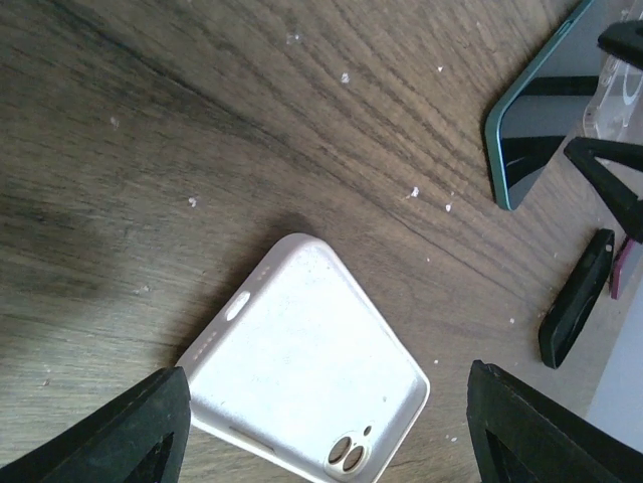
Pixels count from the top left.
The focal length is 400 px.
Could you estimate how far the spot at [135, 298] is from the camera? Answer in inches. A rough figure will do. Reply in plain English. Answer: Measured from the camera, the spot at [135, 298] is 5 inches away.
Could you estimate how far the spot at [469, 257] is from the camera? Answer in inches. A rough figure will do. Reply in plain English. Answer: Measured from the camera, the spot at [469, 257] is 10 inches away.
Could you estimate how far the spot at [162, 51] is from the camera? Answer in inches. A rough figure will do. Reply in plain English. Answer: Measured from the camera, the spot at [162, 51] is 4 inches away.
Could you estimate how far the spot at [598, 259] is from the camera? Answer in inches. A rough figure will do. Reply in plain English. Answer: Measured from the camera, the spot at [598, 259] is 16 inches away.
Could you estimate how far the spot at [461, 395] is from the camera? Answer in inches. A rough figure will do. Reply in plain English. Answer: Measured from the camera, the spot at [461, 395] is 12 inches away.
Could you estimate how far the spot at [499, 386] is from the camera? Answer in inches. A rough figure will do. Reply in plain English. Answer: Measured from the camera, the spot at [499, 386] is 3 inches away.
